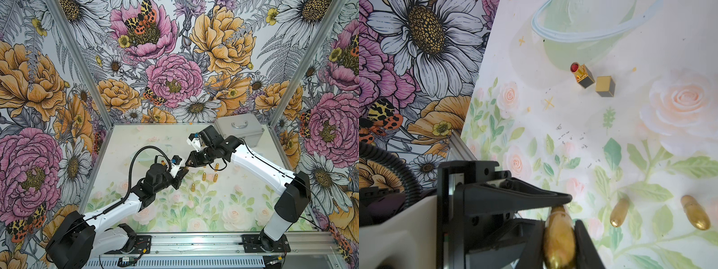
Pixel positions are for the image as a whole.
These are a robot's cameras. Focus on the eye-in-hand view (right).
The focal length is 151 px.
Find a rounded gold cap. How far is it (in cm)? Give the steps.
Pixel: (559, 240)
Edge pixels: (544, 237), (575, 237)
Apparent size = 575 - 544 = 31 px
Physical size ≈ 1.6 cm
Depth = focal length × physical size / apparent size = 151 × 1.6 / 31 = 7.8 cm
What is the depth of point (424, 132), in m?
0.523
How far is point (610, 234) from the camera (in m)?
0.276
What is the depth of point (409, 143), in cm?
50.8
